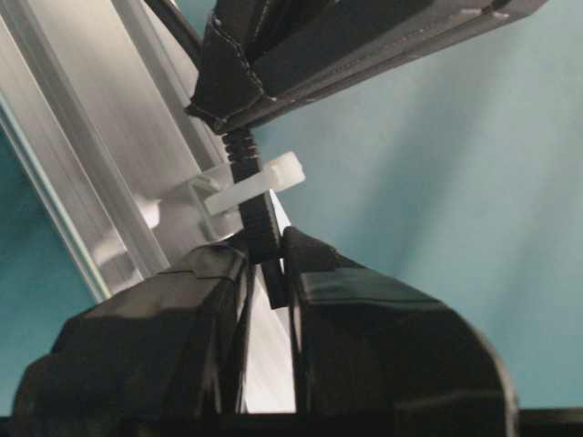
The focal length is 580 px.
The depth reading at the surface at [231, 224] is 16.5 centimeters.
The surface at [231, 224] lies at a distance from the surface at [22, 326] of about 6.8 centimeters.
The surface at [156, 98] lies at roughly 16.7 centimeters from the camera.
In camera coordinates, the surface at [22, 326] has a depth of 16.7 centimeters.
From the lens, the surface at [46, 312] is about 17.1 centimeters away.
